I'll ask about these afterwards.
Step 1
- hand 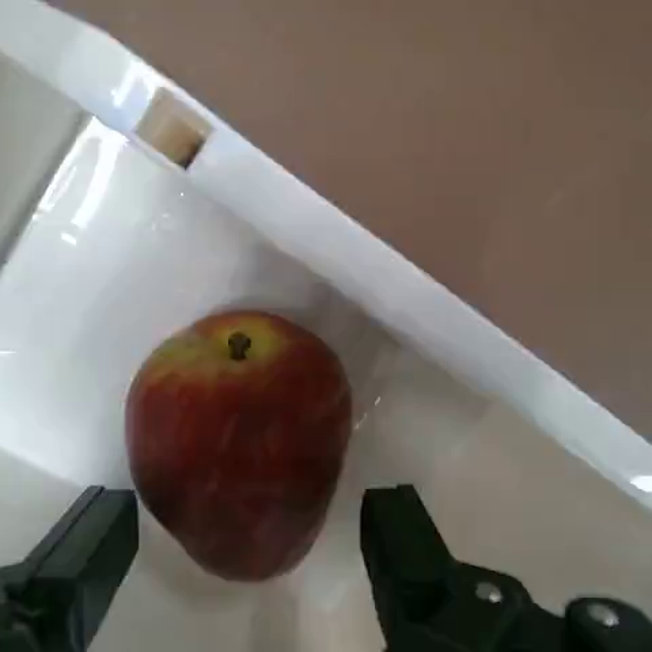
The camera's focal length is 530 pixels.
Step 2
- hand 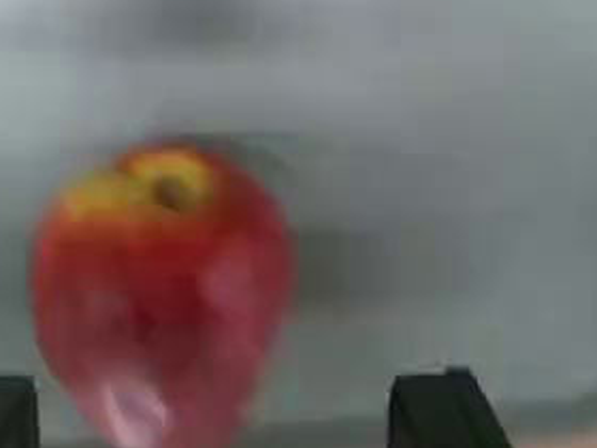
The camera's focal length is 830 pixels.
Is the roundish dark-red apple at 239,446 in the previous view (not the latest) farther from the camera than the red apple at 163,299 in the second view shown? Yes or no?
No.
